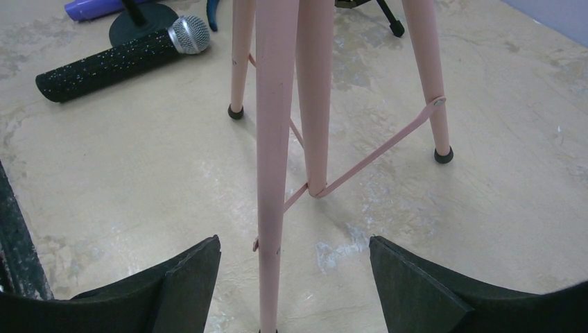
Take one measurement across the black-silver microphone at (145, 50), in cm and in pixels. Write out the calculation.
Actual size ≈ 23.3 cm
Endpoints: (39, 89), (207, 28)
Size in pixels = sqrt((207 - 39)^2 + (89 - 28)^2) = 179 px
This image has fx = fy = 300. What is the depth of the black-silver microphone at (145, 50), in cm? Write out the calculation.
Depth = focal length * actual size / size in pixels = 300 * 23.3 / 179 = 39.1 cm
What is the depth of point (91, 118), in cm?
40.5
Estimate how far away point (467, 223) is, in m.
0.32
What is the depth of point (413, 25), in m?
0.15
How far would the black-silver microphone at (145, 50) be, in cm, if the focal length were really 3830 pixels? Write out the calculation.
Depth = focal length * actual size / size in pixels = 3830 * 23.3 / 179 = 498.5 cm
